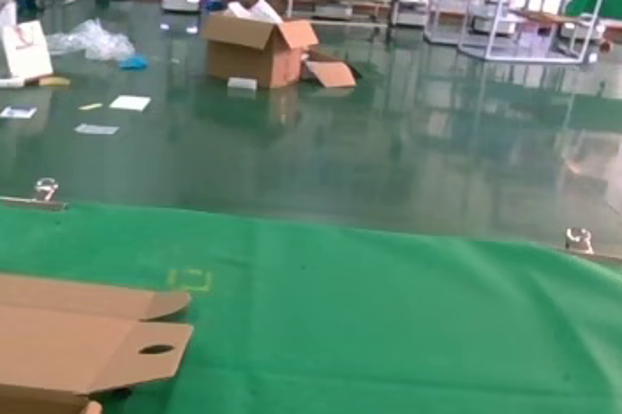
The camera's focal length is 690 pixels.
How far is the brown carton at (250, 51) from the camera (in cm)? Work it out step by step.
True span ≈ 59.8 cm
Edge pixels: (206, 47), (301, 56)
Apparent span = √((301 - 206)² + (56 - 47)²) = 95 px
Depth = focal length · true span / apparent span = 690 · 59.8 / 95 = 434.3 cm
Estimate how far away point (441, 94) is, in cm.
422.8
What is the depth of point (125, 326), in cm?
53.7
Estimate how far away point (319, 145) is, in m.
3.367
